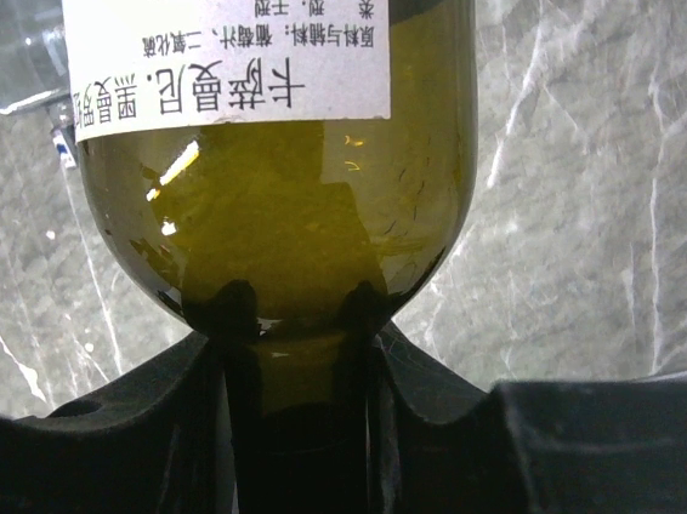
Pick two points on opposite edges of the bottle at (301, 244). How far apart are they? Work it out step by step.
Actual size ≈ 6.4 cm
Edges: (109, 244), (450, 244)
Apparent size = 450 − 109 = 341 px
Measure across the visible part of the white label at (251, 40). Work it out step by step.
Actual size ≈ 5.5 cm
Edges: (69, 47), (388, 36)
Apparent size = √((388 − 69)² + (47 − 36)²) = 319 px
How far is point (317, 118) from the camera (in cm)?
8.1
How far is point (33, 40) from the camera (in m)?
0.24
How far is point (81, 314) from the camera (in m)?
0.40
